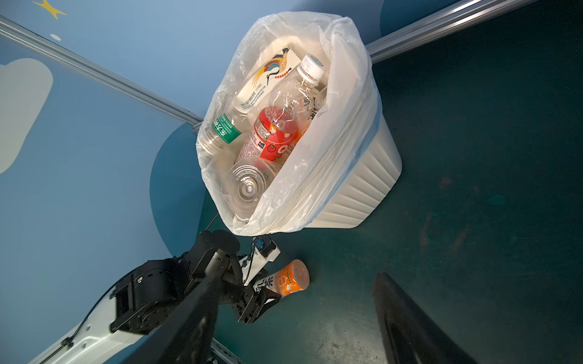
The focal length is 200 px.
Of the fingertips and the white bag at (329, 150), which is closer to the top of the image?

The white bag at (329, 150)

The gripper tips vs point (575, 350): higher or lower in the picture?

Higher

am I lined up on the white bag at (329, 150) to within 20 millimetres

No

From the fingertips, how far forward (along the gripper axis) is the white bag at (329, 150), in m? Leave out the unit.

0.121

